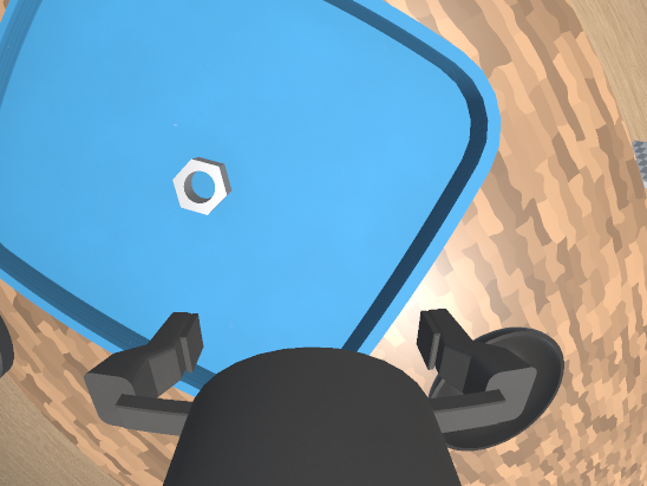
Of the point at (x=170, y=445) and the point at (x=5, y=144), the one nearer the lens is the point at (x=5, y=144).
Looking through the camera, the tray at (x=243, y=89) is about 0.179 m away.
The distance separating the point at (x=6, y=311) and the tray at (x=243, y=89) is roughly 0.248 m.
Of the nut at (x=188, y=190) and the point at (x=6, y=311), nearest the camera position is the nut at (x=188, y=190).
